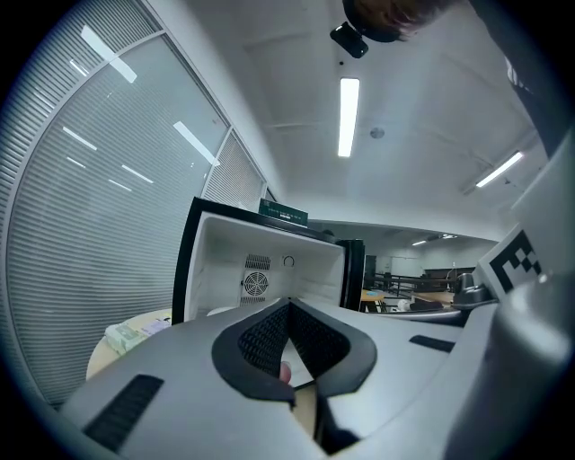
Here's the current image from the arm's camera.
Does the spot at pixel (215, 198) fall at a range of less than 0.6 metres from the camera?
No

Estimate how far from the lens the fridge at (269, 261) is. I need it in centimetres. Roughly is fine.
About 48 centimetres

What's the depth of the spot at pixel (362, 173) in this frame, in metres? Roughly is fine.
About 2.56 metres

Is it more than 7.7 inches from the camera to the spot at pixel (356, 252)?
Yes

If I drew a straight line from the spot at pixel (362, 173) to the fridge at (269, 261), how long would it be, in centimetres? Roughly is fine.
About 299 centimetres

